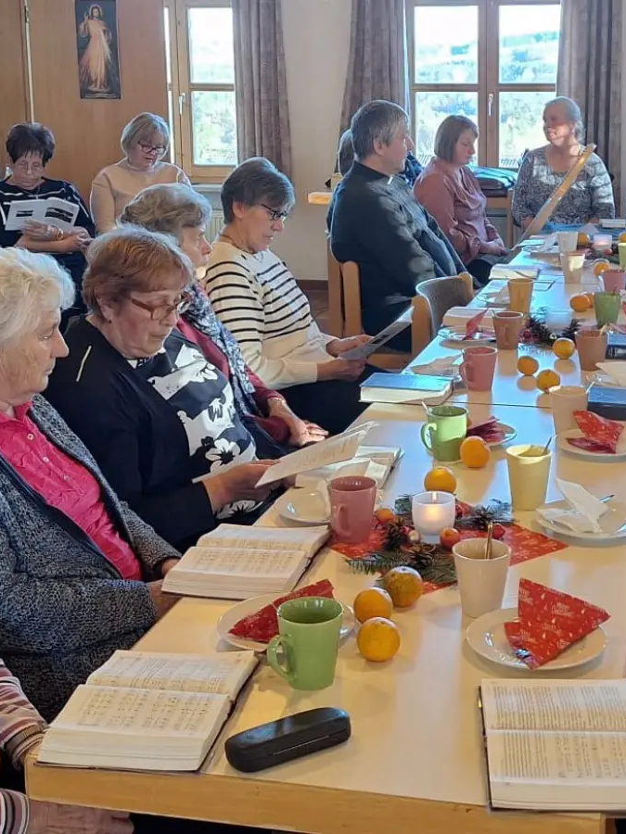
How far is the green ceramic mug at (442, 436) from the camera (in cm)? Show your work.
Edges: (445, 403), (444, 462)
Actual size: about 11.5 cm
Size in the image = sqrt((445 - 444)^2 + (462 - 403)^2) = 59 px
Focal length: about 1250 px
Distance = focal length * actual size / size in the image = 1250 * 11.5 / 59 = 243.6 cm
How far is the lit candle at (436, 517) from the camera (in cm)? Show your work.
Edges: (433, 490), (433, 544)
Actual size: about 8.6 cm
Size in the image = 544 - 490 = 54 px
Distance = focal length * actual size / size in the image = 1250 * 8.6 / 54 = 199.1 cm
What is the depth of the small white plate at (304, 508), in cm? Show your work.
Edges: (279, 508), (329, 508)
Actual size: about 8.8 cm
Size in the image = 329 - 279 = 50 px
Distance = focal length * actual size / size in the image = 1250 * 8.8 / 50 = 220.0 cm
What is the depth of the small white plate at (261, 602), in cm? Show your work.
Edges: (215, 628), (353, 613)
Actual size: about 19.2 cm
Size in the image = sqrt((353 - 215)^2 + (628 - 613)^2) = 139 px
Distance = focal length * actual size / size in the image = 1250 * 19.2 / 139 = 172.7 cm
